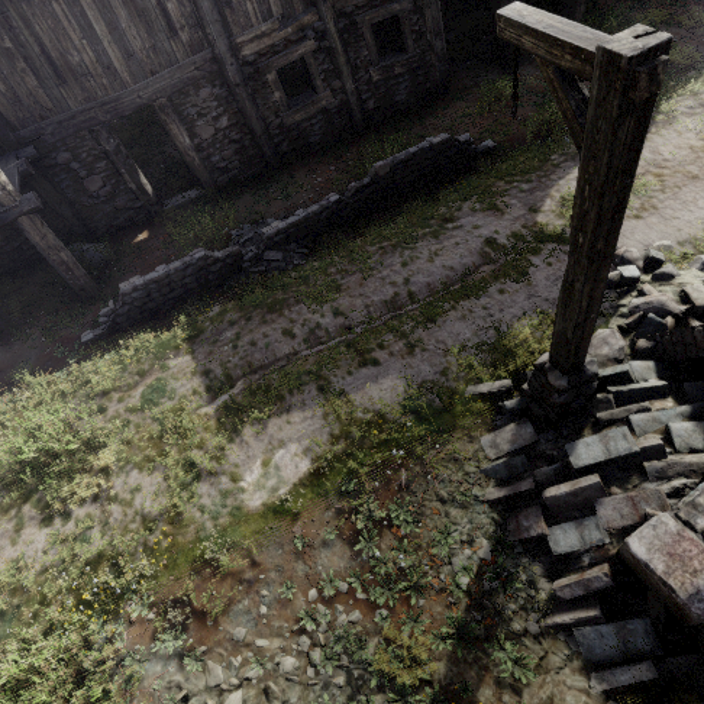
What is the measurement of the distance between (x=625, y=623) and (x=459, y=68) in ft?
45.5

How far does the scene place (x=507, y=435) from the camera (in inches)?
254

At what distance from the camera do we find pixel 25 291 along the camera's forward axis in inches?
415

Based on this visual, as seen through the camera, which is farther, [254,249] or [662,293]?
[254,249]

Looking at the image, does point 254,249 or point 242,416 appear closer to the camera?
point 242,416

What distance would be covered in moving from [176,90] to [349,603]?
1053 cm

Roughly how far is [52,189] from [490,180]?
964 centimetres

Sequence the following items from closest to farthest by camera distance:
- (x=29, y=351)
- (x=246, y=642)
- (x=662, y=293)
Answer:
(x=246, y=642)
(x=662, y=293)
(x=29, y=351)

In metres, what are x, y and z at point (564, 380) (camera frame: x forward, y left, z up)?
(5.64, -2.53, -0.35)

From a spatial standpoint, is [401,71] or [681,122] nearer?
[681,122]

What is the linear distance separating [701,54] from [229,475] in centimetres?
1409

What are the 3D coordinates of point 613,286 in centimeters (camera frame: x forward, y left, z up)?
(773, -422, 105)

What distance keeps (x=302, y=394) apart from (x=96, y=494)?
3512mm

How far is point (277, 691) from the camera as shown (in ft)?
16.8

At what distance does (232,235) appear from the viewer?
1065 centimetres

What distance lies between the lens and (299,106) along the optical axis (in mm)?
11388

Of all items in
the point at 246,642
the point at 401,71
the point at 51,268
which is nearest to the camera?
the point at 246,642

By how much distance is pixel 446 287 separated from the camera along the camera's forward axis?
8.44m

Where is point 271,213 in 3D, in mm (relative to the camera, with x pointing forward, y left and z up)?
(10924, 1906, 3225)

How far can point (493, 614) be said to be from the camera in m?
5.31

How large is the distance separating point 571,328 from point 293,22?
9417 millimetres

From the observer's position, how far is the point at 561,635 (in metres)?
5.09

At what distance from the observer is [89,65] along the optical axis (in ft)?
30.4
